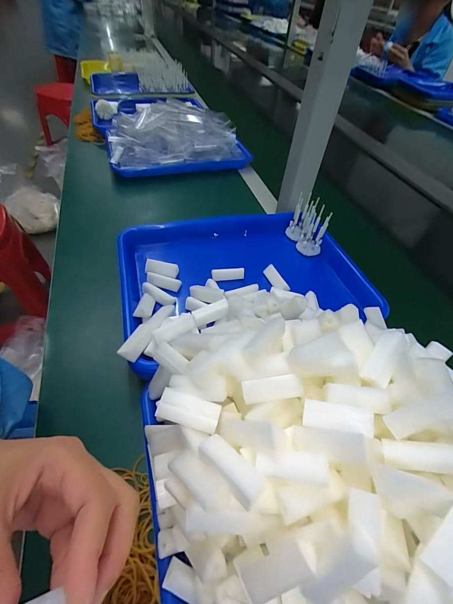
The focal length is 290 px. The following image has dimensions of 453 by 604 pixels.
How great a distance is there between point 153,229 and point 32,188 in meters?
1.746

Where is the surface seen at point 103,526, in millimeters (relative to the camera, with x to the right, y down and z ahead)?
(-61, 111, 143)

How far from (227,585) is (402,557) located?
10.9 centimetres

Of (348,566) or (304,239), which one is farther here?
(304,239)

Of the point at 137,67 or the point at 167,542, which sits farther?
the point at 137,67

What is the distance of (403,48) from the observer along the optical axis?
5.652ft

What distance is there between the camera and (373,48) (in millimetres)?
1642

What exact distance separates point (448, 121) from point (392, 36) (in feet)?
3.392

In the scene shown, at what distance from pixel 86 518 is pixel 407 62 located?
2398 millimetres

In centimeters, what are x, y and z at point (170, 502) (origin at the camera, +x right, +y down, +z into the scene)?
(-4.0, 14.5, 20.9)

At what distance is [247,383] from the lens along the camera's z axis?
8.65 inches

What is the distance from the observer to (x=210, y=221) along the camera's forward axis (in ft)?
1.536

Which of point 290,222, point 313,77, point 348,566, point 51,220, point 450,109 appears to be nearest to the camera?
point 348,566

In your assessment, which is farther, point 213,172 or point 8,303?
point 8,303

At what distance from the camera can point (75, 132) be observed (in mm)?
802

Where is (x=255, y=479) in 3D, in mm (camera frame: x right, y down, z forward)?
(18, 108, 175)

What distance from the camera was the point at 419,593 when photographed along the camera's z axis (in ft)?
0.502

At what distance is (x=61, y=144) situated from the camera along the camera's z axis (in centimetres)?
153.9

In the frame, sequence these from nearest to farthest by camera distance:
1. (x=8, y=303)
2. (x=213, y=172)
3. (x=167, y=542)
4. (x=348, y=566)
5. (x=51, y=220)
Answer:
(x=348, y=566) < (x=167, y=542) < (x=213, y=172) < (x=8, y=303) < (x=51, y=220)

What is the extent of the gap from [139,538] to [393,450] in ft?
0.724

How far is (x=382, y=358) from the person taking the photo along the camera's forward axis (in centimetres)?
23.3

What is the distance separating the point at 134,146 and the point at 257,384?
0.654m

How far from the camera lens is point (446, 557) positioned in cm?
15.2
